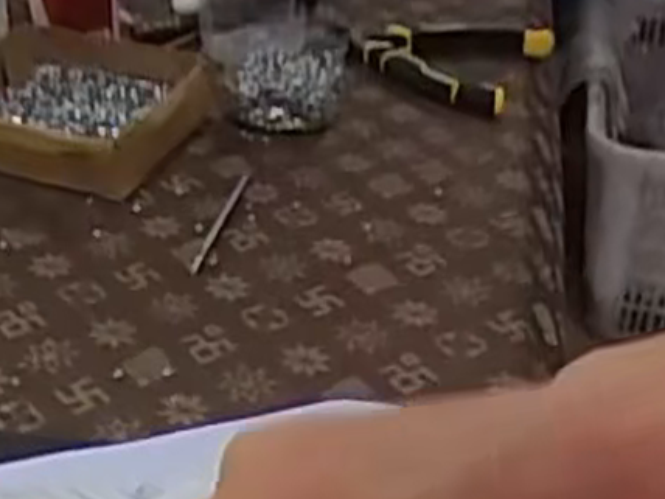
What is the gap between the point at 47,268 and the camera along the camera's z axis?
598mm

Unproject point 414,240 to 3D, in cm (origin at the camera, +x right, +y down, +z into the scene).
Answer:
(4.3, -0.5, 63.2)

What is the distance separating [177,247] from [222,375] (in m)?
0.104

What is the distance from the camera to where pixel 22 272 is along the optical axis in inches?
23.31

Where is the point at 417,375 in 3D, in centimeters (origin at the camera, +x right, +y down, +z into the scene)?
(3.8, 5.7, 54.4)

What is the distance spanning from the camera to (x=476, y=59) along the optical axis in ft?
2.675

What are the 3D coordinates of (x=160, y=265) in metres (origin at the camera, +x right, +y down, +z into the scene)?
(-0.086, 0.008, 0.598)

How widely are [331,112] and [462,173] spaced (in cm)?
9.6

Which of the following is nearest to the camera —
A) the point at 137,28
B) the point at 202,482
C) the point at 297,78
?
the point at 202,482

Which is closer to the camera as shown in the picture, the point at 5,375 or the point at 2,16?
the point at 5,375

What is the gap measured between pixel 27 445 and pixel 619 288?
4.574 feet

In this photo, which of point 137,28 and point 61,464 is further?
point 137,28

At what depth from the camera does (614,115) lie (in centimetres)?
207.9

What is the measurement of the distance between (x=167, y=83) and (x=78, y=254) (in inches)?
6.51

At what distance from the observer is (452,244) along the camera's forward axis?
63.0 cm

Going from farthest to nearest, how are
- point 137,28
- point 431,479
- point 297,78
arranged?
point 137,28 > point 297,78 > point 431,479

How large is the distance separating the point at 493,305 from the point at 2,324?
0.236m

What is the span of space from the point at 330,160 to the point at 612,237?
112.8 centimetres

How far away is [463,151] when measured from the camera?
724 mm

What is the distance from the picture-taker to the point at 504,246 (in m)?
0.635

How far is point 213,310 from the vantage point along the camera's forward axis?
0.572 m

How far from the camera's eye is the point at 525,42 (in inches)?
32.97

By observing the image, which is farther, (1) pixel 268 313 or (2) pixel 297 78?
(2) pixel 297 78
